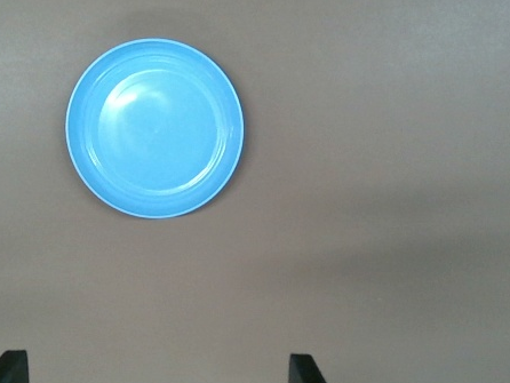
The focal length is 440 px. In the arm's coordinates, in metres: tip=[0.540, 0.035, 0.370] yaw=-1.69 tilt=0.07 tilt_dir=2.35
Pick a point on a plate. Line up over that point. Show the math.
Plate: pixel (154, 125)
Where the gripper would land: (191, 200)
Offset right in the picture ≈ -0.042 m
Offset up in the picture ≈ 0.088 m
Picture right, in the arm's axes = (cos(yaw), sin(yaw)) = (cos(-1.69), sin(-1.69)) = (-0.119, -0.993)
Picture up, in the arm's axes = (-sin(yaw), cos(yaw)) = (0.993, -0.119)
Move = offset right × picture right + offset up × picture up = -0.042 × (-0.119, -0.993) + 0.088 × (0.993, -0.119) = (0.092, 0.031) m
New position = tip + move = (0.540, 0.035) + (0.092, 0.031) = (0.632, 0.066) m
Distance to move = √(0.092² + 0.031²) = 0.097 m
Lined up before the move (within 0.02 m)? 0.097 ≥ 0.02, so no
